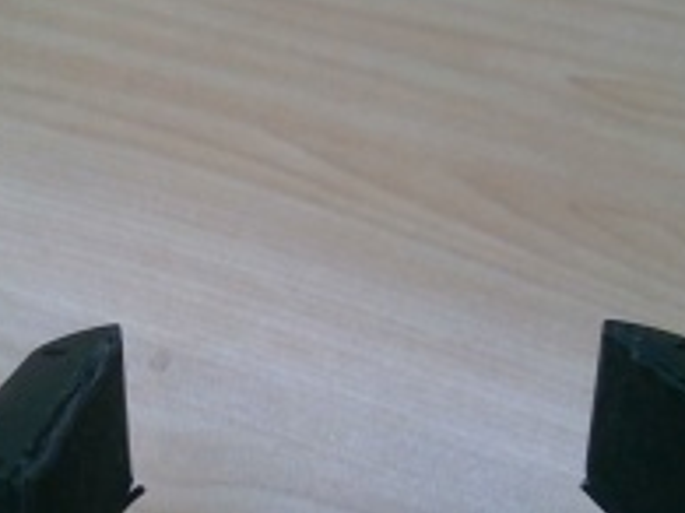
(1) How far back from the lens is the spot at (367, 57) in cm?
Solution: 26.2 centimetres
(2) Distance of the spot at (539, 405) from the lens in cm?
Solution: 18.6 centimetres
(3) Quick one: depth of the spot at (251, 500) in cm?
Solution: 16.8 centimetres
(4) Estimate depth: the spot at (142, 430). I need it in cm.
Solution: 17.7 centimetres
(5) does the spot at (216, 409) sit further than 40 centimetres away from the lens
Solution: no
(6) Depth reading at the spot at (398, 430) in cm?
Solution: 18.0 centimetres
(7) What distance is there between the spot at (216, 409) and the spot at (539, 405) in cm?
Solution: 7.8 centimetres
